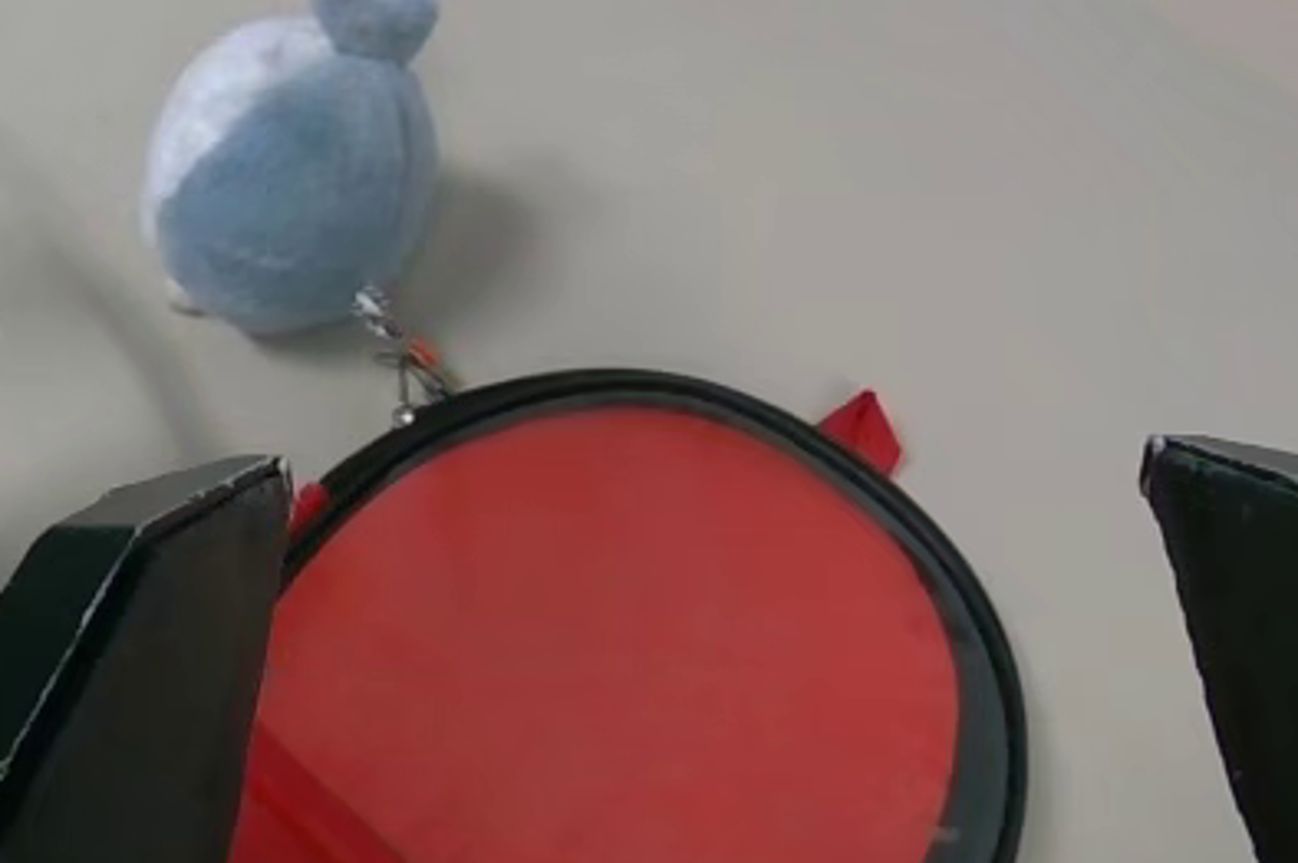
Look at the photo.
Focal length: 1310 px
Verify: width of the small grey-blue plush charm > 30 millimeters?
yes
